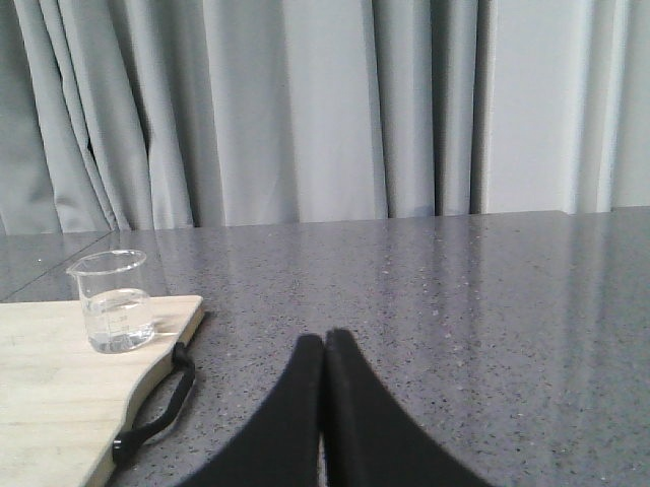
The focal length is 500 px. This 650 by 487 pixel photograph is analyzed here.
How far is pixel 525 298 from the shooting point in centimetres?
44.6

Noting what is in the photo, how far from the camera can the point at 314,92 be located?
0.72 metres

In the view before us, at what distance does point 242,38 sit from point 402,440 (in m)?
0.70

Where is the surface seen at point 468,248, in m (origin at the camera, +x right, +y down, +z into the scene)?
(0.169, 0.018, 0.600)

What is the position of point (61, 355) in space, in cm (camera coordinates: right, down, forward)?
(-18.6, 8.5, 34.9)

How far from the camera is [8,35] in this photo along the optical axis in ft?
2.33

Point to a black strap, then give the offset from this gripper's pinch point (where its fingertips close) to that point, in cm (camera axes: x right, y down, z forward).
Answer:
[180, 394], offset (-9.2, 6.7, 19.0)

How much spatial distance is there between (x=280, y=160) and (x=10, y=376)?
488 mm

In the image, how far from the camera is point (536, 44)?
2.258 feet

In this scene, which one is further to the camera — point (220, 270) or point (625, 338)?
point (220, 270)

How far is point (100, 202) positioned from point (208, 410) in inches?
21.31

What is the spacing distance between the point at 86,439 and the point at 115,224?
0.56 meters

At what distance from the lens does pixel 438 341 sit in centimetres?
37.8

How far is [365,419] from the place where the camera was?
7.8 cm

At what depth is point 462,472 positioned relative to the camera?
0.07 m

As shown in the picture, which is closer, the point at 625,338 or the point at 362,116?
the point at 625,338

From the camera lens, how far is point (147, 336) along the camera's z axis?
1.180 ft

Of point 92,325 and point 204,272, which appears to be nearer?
point 92,325

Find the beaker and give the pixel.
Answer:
(115, 302)
